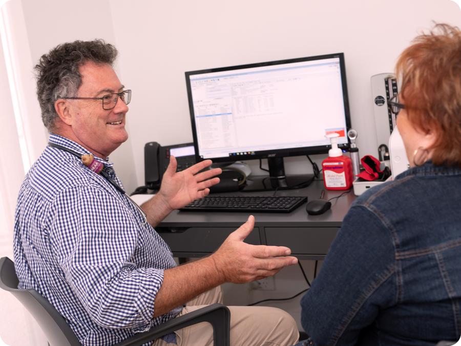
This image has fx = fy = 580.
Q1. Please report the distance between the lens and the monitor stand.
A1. 2.04 meters

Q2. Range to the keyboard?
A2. 1.72 meters

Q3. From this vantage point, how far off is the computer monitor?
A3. 1.95 meters

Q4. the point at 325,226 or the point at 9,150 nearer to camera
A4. The point at 325,226

